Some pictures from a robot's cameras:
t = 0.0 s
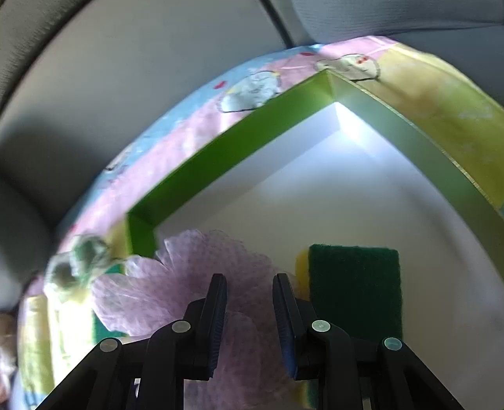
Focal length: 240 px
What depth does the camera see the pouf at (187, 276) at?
12.0 cm.

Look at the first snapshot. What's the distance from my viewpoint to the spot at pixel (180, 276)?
12.0 cm.

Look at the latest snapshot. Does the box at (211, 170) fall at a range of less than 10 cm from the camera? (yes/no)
No.

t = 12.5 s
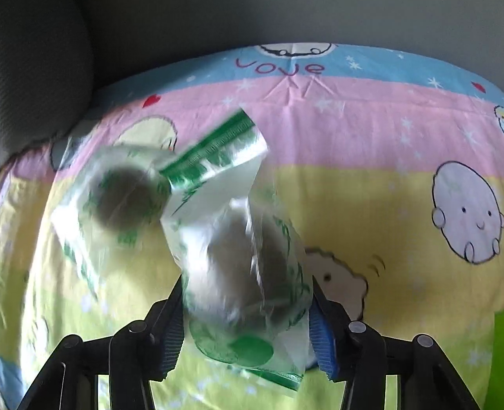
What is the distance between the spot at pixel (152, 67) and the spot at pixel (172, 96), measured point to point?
12.8 cm.

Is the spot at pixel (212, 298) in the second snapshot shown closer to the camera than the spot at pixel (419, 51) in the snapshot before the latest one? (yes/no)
Yes.

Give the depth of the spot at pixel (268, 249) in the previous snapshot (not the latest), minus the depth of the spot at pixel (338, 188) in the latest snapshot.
4.2 cm.

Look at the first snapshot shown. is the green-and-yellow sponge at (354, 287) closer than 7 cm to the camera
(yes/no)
No.

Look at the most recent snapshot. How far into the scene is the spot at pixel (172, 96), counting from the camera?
24.4 cm.

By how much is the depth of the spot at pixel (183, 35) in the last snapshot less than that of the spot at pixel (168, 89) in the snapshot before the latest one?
15.0 cm.

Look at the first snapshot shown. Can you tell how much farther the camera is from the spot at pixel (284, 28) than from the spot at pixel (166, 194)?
21.2 cm.

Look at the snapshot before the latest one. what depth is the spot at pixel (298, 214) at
19.7 cm.

